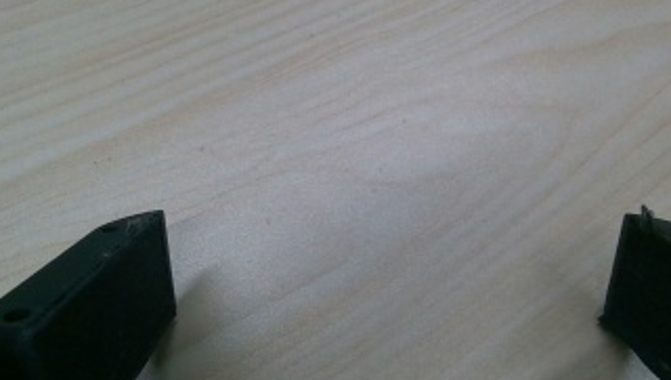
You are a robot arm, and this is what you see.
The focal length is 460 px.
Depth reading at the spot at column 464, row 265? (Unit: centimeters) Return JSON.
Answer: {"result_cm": 10.1}
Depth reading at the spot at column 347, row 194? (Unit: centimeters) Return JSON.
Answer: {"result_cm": 11.0}
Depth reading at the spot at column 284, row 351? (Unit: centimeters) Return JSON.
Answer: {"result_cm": 9.4}
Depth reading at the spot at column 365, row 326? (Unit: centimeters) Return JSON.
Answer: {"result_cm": 9.5}
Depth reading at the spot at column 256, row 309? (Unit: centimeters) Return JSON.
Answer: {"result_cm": 9.8}
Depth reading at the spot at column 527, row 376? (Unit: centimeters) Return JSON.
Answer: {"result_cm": 8.9}
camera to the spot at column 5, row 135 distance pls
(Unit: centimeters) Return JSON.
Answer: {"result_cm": 12.2}
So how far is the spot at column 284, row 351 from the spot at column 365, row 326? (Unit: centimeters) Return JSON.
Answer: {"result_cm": 1.8}
